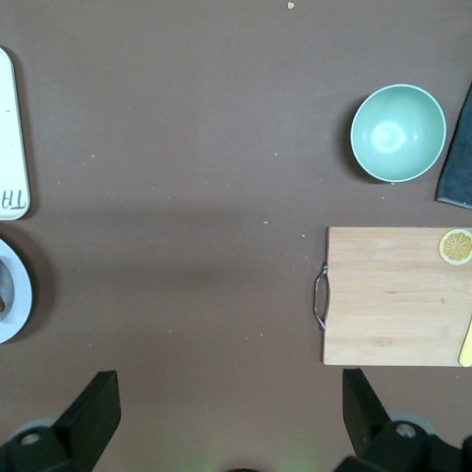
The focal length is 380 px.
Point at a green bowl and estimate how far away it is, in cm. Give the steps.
Location: (399, 125)
Edge pixels: (398, 85), (398, 181)
Apparent size = 181 - 85 = 96 px
Real size ~ 13.4 cm
Depth = focal length * real size / apparent size = 380 * 13.4 / 96 = 53.0 cm
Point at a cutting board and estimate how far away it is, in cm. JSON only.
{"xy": [399, 307], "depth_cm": 62.0}
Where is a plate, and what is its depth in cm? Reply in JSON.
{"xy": [11, 279], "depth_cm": 61.5}
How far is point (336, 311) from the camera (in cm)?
62.4
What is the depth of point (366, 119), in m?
0.556
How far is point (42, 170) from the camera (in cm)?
60.3
